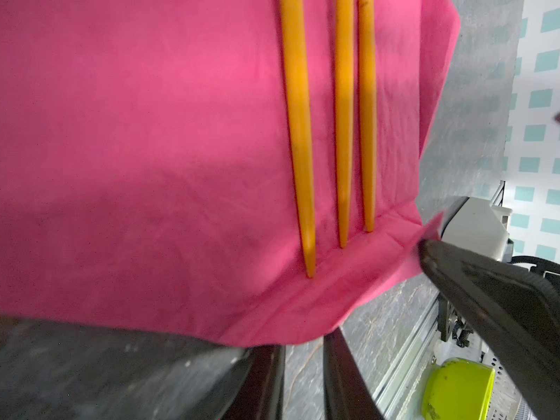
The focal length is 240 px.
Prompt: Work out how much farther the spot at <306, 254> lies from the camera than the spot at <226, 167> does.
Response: Roughly 2.7 cm.

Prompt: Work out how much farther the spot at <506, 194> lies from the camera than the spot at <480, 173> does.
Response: Roughly 17.0 cm.

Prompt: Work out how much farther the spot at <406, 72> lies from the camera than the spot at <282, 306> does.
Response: Roughly 3.3 cm.

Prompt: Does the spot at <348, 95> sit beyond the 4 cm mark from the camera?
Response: Yes.

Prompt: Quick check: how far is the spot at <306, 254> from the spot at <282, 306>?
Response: Roughly 2.1 cm.

